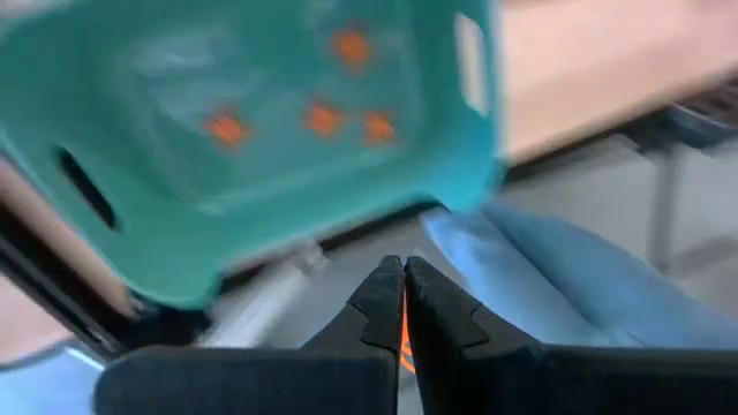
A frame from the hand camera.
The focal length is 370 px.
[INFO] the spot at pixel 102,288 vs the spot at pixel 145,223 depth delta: 6.4 cm
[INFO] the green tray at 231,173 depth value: 24.6 cm
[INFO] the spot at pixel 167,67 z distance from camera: 20.9 cm
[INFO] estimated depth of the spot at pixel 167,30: 20.0 cm
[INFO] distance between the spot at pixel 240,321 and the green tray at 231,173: 11.5 cm
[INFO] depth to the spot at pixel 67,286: 25.8 cm
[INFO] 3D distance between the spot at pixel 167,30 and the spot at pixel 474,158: 18.2 cm
